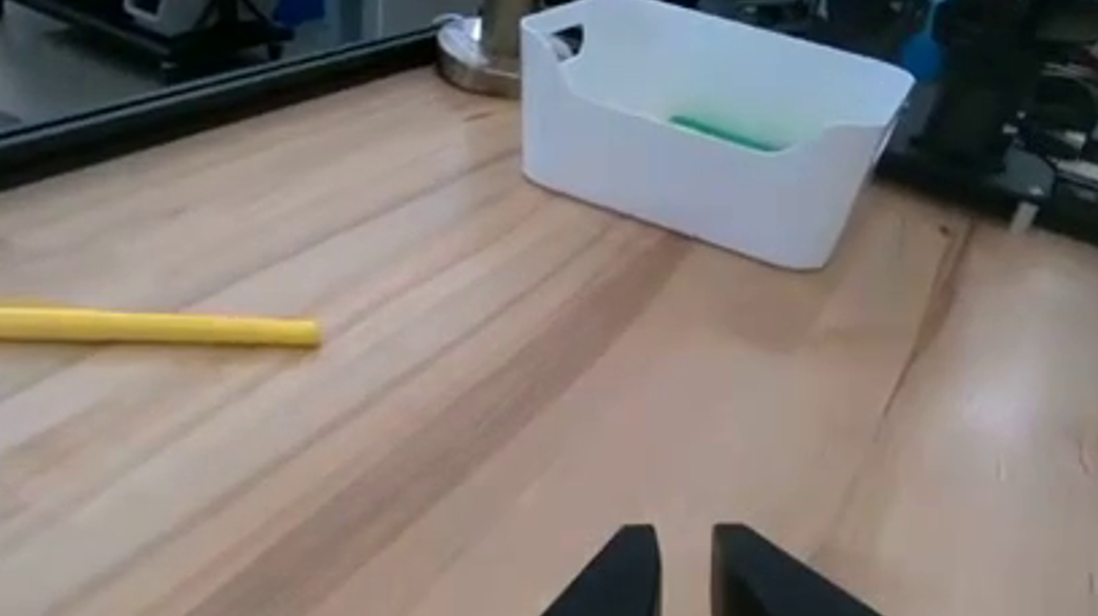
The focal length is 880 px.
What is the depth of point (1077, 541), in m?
0.317
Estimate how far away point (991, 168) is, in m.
0.564
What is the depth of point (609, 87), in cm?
54.1
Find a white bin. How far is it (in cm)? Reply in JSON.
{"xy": [672, 63], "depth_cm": 54.4}
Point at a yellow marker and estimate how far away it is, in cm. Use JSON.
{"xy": [36, 325], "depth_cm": 30.9}
